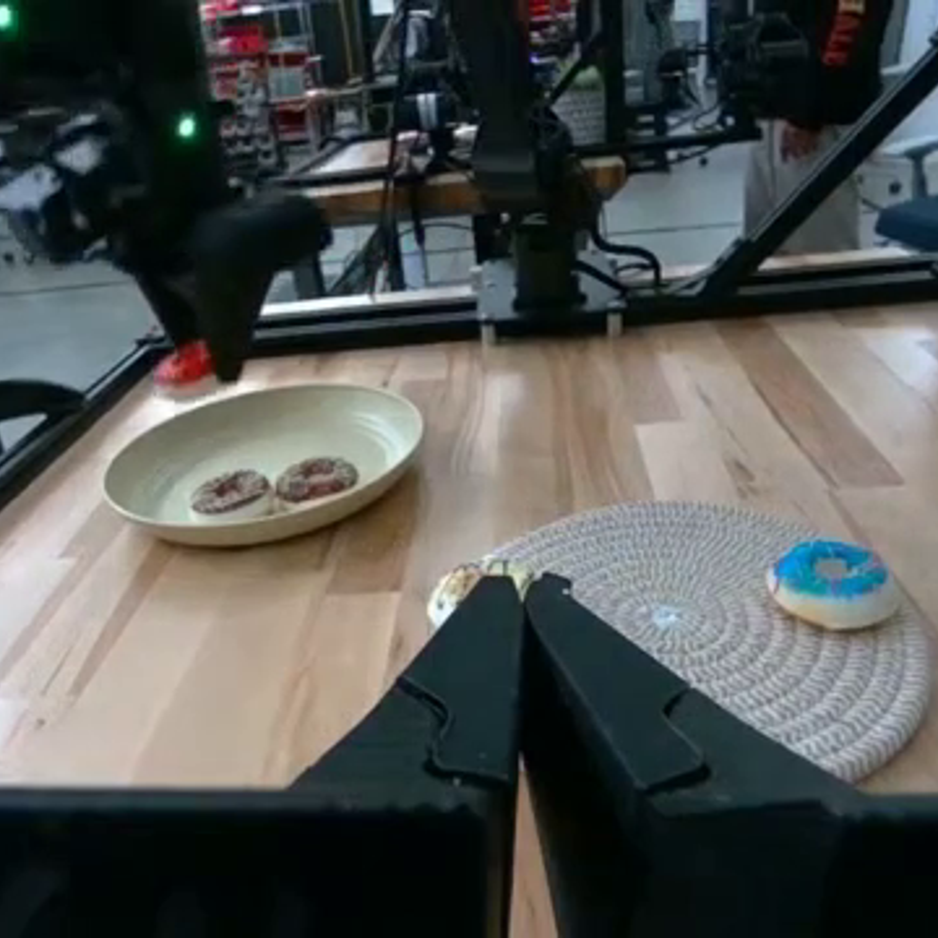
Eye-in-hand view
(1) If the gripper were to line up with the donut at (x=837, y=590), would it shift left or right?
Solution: right
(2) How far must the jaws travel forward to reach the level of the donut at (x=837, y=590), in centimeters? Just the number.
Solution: 21.4
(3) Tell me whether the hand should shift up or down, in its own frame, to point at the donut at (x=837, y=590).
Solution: down
